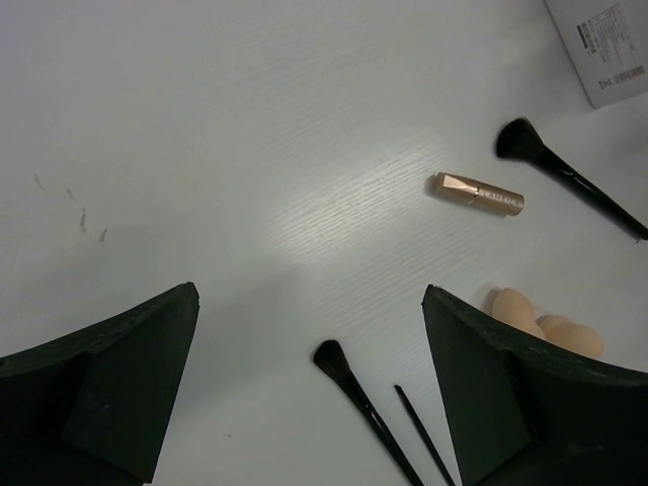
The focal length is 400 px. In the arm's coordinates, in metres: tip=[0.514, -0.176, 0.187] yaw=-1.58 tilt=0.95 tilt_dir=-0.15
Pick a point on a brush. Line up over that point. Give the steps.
Brush: at (359, 400)
Going straight down, the gripper lands at: (276, 279)
Error right in the image: about 0.068 m
Error up in the image: about -0.100 m
Image right, in the arm's axes = (cos(yaw), sin(yaw)) = (cos(-1.58), sin(-1.58)) = (-0.009, -1.000)
Image up, in the arm's axes = (-sin(yaw), cos(yaw)) = (1.000, -0.009)
Move = error right * image right + error up * image up = 0.068 * (-0.009, -1.000) + (-0.100) * (1.000, -0.009) = (-0.101, -0.067) m
New position = tip + move = (0.514, -0.176) + (-0.101, -0.067) = (0.413, -0.243) m
Distance to move = sqrt((-0.101)^2 + (-0.067)^2) = 0.121 m
Lined up before moving (within 0.02 m)? 0.121 >= 0.02, so no
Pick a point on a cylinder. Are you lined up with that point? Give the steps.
Cylinder: at (480, 192)
Going straight down, the gripper lands at: (276, 279)
Error right in the image: about 0.170 m
Error up in the image: about 0.071 m
Image right, in the arm's axes = (cos(yaw), sin(yaw)) = (cos(-1.58), sin(-1.58)) = (-0.009, -1.000)
Image up, in the arm's axes = (-sin(yaw), cos(yaw)) = (1.000, -0.009)
Move = error right * image right + error up * image up = 0.170 * (-0.009, -1.000) + 0.071 * (1.000, -0.009) = (0.069, -0.171) m
New position = tip + move = (0.514, -0.176) + (0.069, -0.171) = (0.583, -0.347) m
Distance to move = sqrt(0.069^2 + (-0.171)^2) = 0.184 m
Lined up (within 0.02 m)? 0.184 >= 0.02, so no
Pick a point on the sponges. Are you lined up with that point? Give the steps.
Sponges: at (516, 309)
Going straight down, the gripper lands at: (276, 279)
Error right in the image: about 0.200 m
Error up in the image: about -0.028 m
Image right, in the arm's axes = (cos(yaw), sin(yaw)) = (cos(-1.58), sin(-1.58)) = (-0.009, -1.000)
Image up, in the arm's axes = (-sin(yaw), cos(yaw)) = (1.000, -0.009)
Move = error right * image right + error up * image up = 0.200 * (-0.009, -1.000) + (-0.028) * (1.000, -0.009) = (-0.030, -0.200) m
New position = tip + move = (0.514, -0.176) + (-0.030, -0.200) = (0.484, -0.376) m
Distance to move = sqrt((-0.030)^2 + (-0.200)^2) = 0.202 m
Lined up (within 0.02 m)? 0.202 >= 0.02, so no
